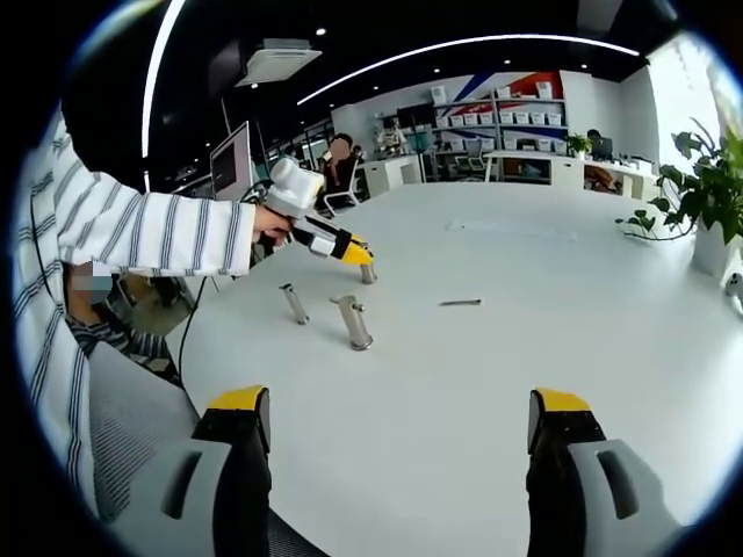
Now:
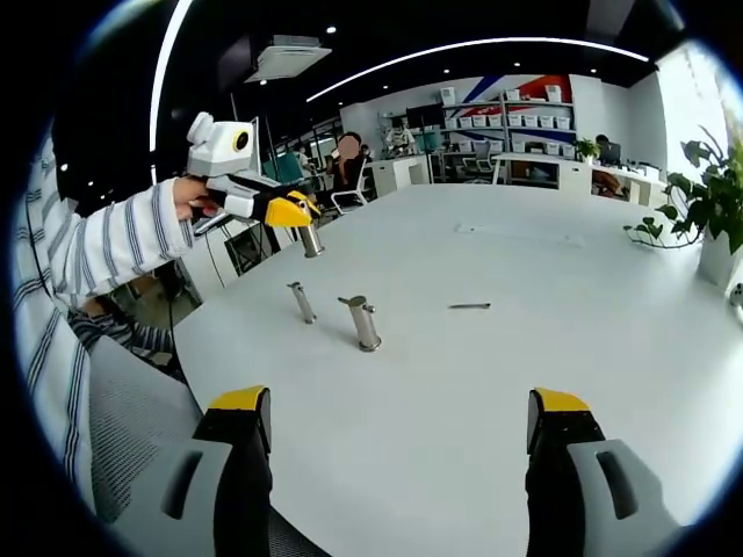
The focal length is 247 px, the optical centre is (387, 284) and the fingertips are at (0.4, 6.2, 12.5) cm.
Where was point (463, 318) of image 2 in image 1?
[455, 315]
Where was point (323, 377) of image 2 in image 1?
[316, 377]
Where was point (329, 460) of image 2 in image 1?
[324, 458]
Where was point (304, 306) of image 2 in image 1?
[297, 308]
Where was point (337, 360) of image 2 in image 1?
[330, 359]
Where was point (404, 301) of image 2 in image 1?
[395, 299]
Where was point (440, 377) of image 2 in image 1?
[432, 374]
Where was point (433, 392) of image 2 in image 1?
[425, 389]
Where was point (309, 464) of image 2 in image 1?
[304, 463]
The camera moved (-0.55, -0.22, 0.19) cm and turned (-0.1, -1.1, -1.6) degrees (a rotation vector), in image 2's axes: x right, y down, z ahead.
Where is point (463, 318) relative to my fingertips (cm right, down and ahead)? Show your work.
Same point in image 1: (455, 315)
Lens distortion: small
Without the rotation = (455, 315) rotated by (0.1, 1.1, 1.6) degrees = (459, 317)
Disparity in x = 459 - 463 = -4 px, too small to triangulate
Depth by eye: about 29.2 cm
Right of the camera: about 9.4 cm
Down from the camera: about 4.2 cm
From the fingertips = (right, down, depth) - fingertips = (9.4, 4.2, 29.2) - (0.4, 6.2, 12.5) = (9.0, -2.0, 16.7) cm
If I closed now, would that point be between the fingertips? no
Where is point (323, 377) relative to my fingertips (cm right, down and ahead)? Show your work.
Same point in image 1: (316, 377)
Lens distortion: small
Without the rotation = (316, 377) rotated by (0.1, 1.1, 1.6) degrees = (319, 374)
Disparity in x = 319 - 323 = -4 px, too small to triangulate
Depth by eye: about 24.9 cm
Right of the camera: about -7.0 cm
Down from the camera: about 10.2 cm
From the fingertips = (right, down, depth) - fingertips = (-7.0, 10.2, 24.9) - (0.4, 6.2, 12.5) = (-7.4, 4.0, 12.4) cm
If I closed now, would that point be between the fingertips? no
